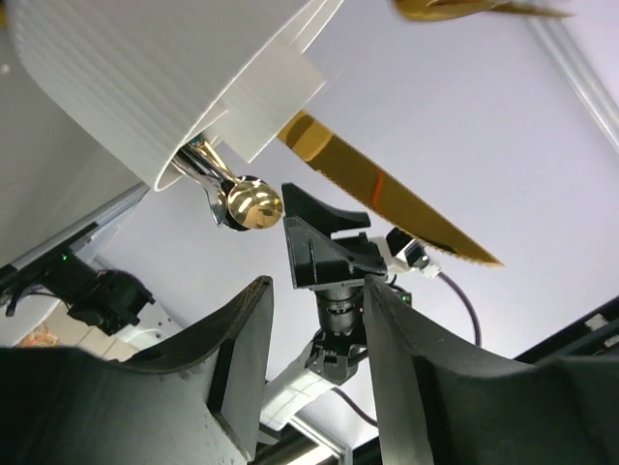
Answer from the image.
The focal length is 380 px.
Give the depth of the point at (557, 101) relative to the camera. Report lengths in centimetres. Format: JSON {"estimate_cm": 69.2}
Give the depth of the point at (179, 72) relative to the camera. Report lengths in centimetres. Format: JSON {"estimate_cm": 14.5}
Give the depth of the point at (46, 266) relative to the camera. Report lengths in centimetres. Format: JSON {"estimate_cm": 53.9}
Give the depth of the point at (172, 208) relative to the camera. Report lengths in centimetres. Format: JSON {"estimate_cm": 85.3}
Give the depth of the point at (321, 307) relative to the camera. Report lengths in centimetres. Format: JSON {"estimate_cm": 47.3}
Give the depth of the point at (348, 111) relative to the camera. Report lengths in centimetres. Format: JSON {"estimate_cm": 73.4}
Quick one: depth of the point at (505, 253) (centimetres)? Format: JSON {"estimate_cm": 82.3}
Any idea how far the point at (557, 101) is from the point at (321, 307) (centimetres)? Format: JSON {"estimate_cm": 59.7}
